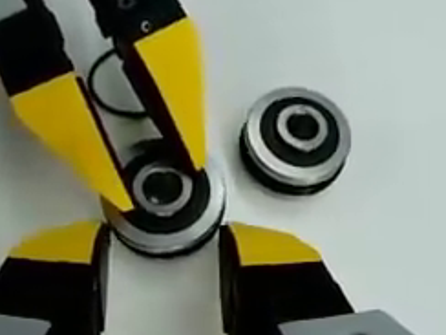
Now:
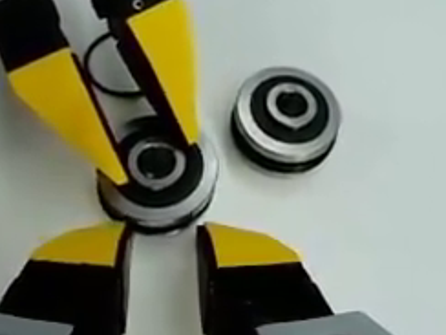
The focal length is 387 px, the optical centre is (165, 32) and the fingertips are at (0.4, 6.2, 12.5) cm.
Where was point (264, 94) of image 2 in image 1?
[274, 116]
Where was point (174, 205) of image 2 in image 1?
[181, 231]
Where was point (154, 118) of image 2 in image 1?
[160, 141]
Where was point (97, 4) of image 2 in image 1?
[102, 22]
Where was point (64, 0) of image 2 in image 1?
[68, 18]
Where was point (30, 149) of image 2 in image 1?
[32, 172]
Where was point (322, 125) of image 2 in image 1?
[332, 148]
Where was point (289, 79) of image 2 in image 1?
[300, 100]
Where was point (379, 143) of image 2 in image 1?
[387, 162]
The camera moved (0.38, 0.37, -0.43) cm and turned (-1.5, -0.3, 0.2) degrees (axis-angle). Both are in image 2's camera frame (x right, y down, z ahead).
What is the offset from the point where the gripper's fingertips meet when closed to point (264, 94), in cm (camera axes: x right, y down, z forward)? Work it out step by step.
In image 1: (274, 116)
Lens distortion: too large to triangulate
Depth ≈ 14.4 cm
Right of the camera = (x − centre x) × depth / focal length = (264 − 165) × 14.4 / 387 = 3.7 cm
Down from the camera = (y − centre y) × depth / focal length = (94 − 32) × 14.4 / 387 = 2.3 cm
Offset = (right, down, depth) − fingertips = (3.7, 2.3, 14.4) − (0.4, 6.2, 12.5) = (3.3, -3.9, 1.9) cm
If I closed now, would that point be between the fingertips? no
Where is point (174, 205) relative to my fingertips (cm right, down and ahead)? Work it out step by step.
In image 1: (181, 231)
Lens distortion: too large to triangulate
Depth ≈ 11.7 cm
Right of the camera ≈ 0.3 cm
Down from the camera ≈ 5.6 cm
Offset = (right, down, depth) − fingertips = (0.3, 5.6, 11.7) − (0.4, 6.2, 12.5) = (-0.1, -0.6, -0.8) cm
If I closed now, would that point be between the fingertips? yes
